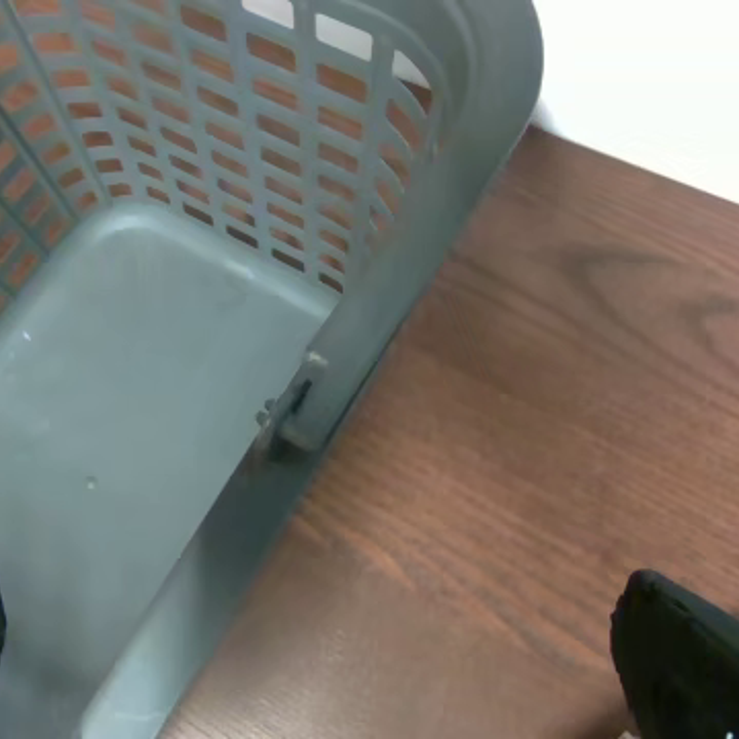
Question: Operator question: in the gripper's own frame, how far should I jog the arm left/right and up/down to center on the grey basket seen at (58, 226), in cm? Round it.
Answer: 18 centimeters left and 4 centimeters down

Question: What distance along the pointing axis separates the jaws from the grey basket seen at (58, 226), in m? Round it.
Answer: 0.37 meters

